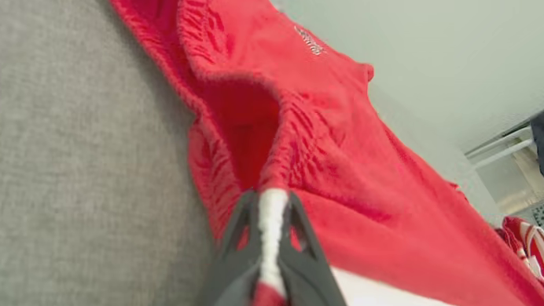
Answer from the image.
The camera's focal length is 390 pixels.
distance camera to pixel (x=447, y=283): 214 millimetres
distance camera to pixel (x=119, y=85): 151 millimetres
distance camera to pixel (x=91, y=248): 108 millimetres
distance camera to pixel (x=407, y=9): 745 millimetres
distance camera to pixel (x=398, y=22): 761 millimetres
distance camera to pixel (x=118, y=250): 113 millimetres
